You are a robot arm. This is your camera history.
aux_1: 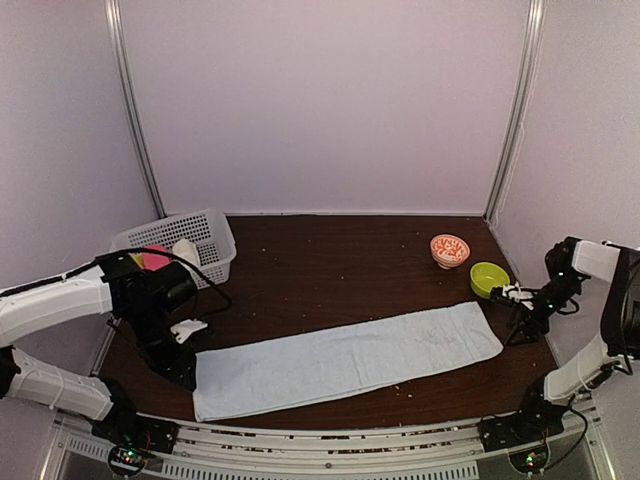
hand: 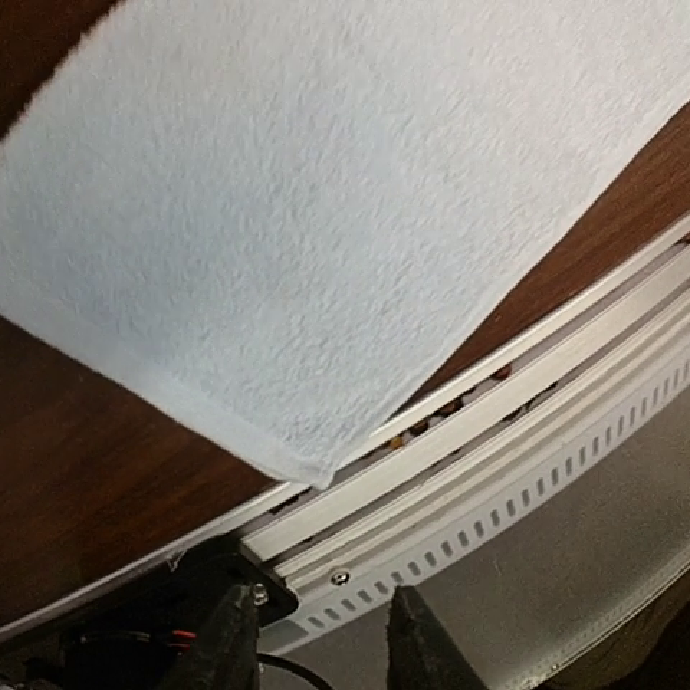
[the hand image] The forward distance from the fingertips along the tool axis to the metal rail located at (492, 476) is one hundred thirty-two millimetres.
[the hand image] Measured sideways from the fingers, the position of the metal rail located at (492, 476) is ninety-one millimetres to the right.
